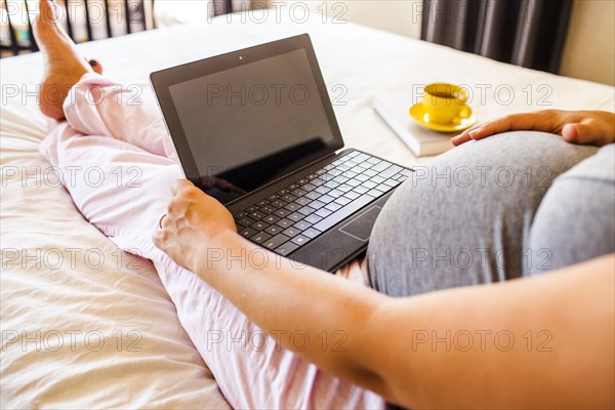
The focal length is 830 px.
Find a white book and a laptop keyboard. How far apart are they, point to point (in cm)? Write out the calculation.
White book: pixel (407, 124), depth ≈ 144.4 cm
Laptop keyboard: pixel (318, 202), depth ≈ 117.8 cm
Gap in the image plane ≈ 21.0 cm
Depth gap = 144.4 − 117.8 = 26.6 cm
Distance = √(gap in the image plane² + depth gap²) = √(21.0² + 26.6²) = 33.9 cm
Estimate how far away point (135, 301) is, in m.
1.083
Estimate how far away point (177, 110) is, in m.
1.160
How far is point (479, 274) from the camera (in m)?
0.926
